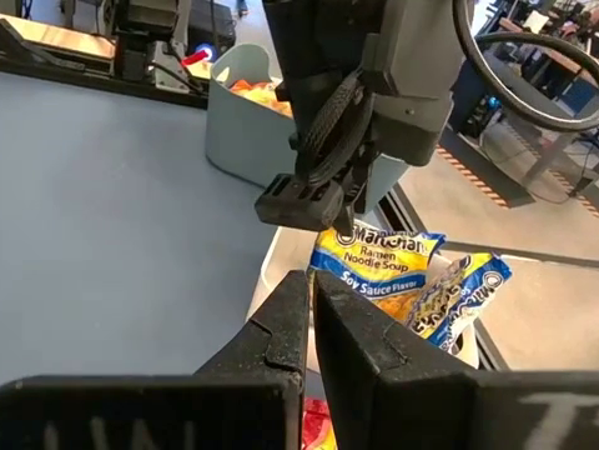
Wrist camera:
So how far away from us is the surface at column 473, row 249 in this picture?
2.18 m
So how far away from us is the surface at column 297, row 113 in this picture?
0.29 m
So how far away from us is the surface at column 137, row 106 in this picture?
0.57 m
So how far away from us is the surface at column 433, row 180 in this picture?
2.58 m
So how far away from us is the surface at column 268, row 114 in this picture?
0.45 m
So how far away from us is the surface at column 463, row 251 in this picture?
2.12 m
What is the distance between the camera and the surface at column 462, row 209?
2.45 m
